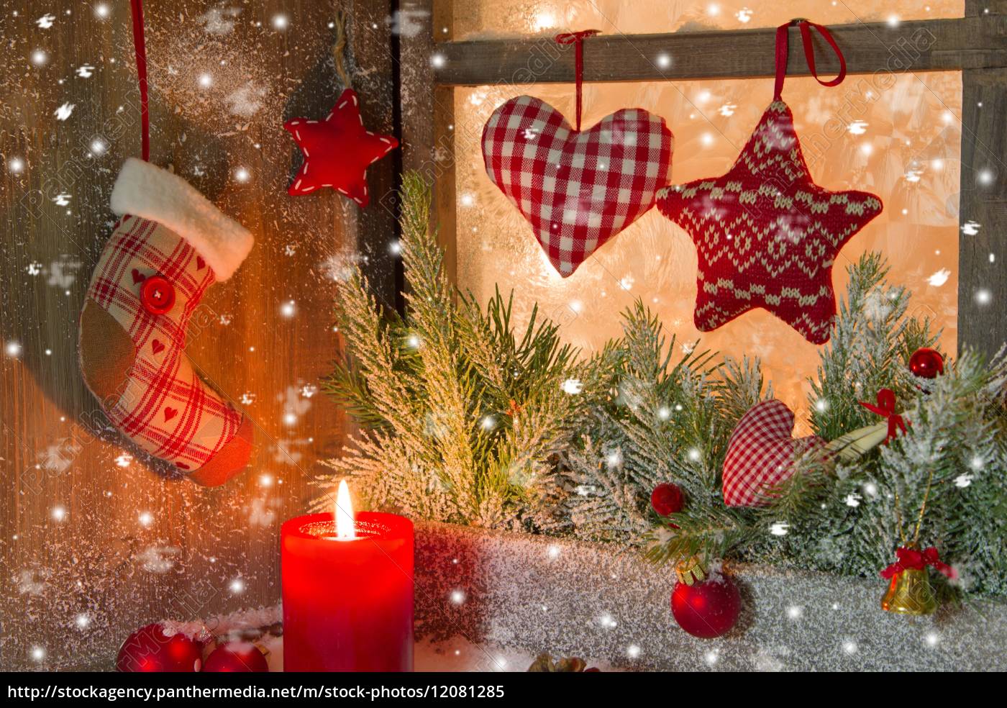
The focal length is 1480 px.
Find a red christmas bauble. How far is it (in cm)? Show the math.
Pixel: (159, 652)
Edges: (119, 650), (201, 652)
Size in pixels = √((201 - 119)² + (652 - 650)²) = 82 px
Actual size ≈ 4.3 cm
Depth = focal length × actual size / size in pixels = 1480 × 4.3 / 82 = 77.6 cm
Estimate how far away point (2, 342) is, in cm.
78.4
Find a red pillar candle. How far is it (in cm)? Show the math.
Pixel: (347, 591)
Edges: (344, 483), (349, 670)
Size in pixels = √((349 - 344)² + (670 - 483)²) = 187 px
Actual size ≈ 9.5 cm
Depth = focal length × actual size / size in pixels = 1480 × 9.5 / 187 = 75.2 cm
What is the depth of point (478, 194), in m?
0.959
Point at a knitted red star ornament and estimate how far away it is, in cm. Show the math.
Pixel: (769, 224)
Edges: (757, 305), (803, 24)
Size in pixels = √((803 - 757)² + (305 - 24)²) = 285 px
Actual size ≈ 15.7 cm
Depth = focal length × actual size / size in pixels = 1480 × 15.7 / 285 = 81.5 cm
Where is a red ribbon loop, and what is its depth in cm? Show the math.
Pixel: (577, 58)
Edges: (576, 32), (579, 131)
Size in pixels = √((579 - 576)² + (131 - 32)²) = 99 px
Actual size ≈ 5.8 cm
Depth = focal length × actual size / size in pixels = 1480 × 5.8 / 99 = 86.7 cm
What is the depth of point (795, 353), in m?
0.905
